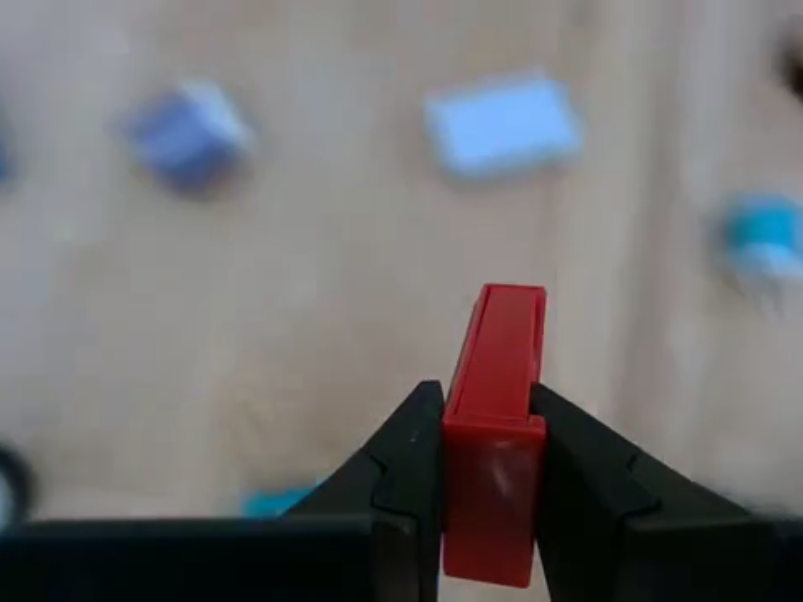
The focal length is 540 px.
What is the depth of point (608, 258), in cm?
26.0
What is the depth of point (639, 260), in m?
0.264
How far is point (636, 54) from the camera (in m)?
0.276
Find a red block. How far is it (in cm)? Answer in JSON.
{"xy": [499, 335], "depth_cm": 10.7}
